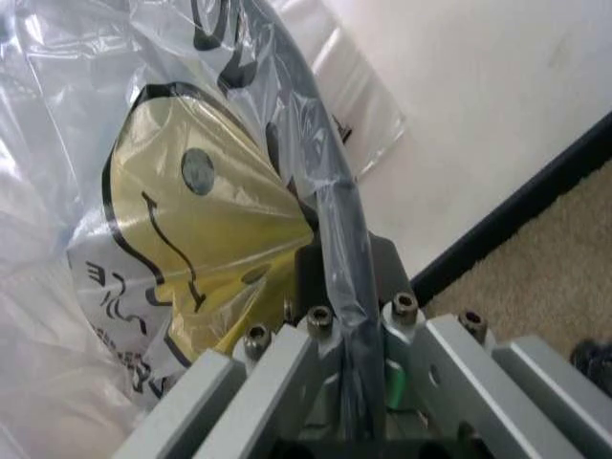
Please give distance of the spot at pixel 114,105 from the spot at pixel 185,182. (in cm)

4.1 cm

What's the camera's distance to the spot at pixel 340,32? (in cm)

34.6 cm

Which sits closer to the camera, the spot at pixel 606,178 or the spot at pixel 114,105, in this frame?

the spot at pixel 114,105

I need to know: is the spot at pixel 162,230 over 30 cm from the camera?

no

